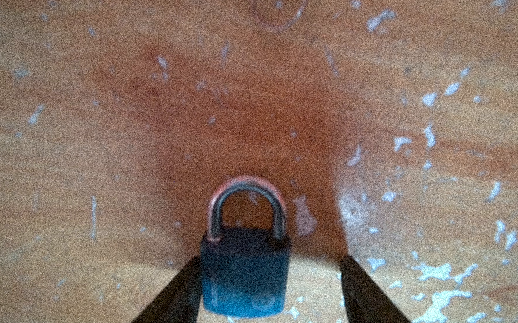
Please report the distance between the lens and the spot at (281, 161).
7.9 centimetres.
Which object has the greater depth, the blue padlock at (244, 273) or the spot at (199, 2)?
The blue padlock at (244, 273).
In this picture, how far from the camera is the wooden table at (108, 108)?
7.5 centimetres.
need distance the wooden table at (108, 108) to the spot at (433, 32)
11.6 centimetres.
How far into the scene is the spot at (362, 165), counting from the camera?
7.8 centimetres.
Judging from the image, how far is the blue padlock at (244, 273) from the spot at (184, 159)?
5.0 centimetres.
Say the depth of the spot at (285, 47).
6.5 centimetres.
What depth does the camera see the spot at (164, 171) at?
8.3 centimetres.
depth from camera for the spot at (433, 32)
6.0 centimetres.
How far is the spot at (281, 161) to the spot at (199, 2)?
5.7 centimetres.
